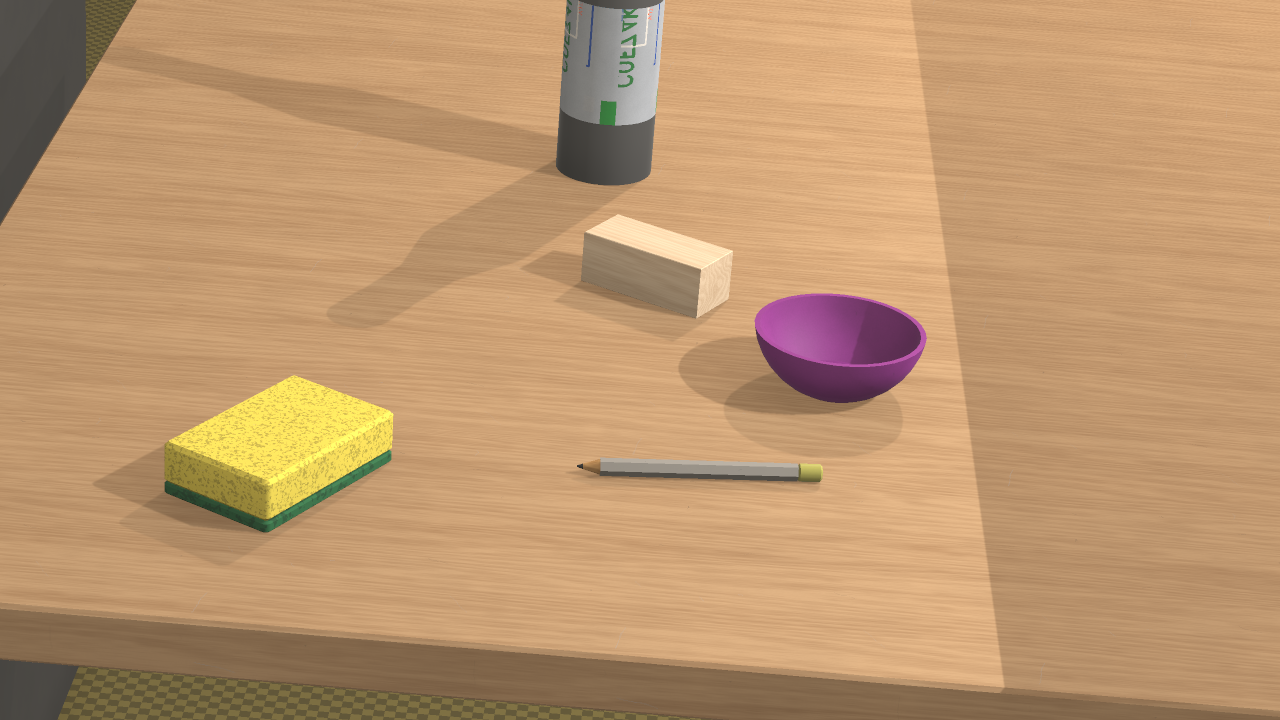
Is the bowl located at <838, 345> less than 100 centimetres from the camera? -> No.
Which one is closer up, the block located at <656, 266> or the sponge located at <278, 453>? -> The sponge.
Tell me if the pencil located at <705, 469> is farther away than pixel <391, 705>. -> No.
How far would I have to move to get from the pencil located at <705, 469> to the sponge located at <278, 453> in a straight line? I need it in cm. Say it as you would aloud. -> Twenty-two centimetres.
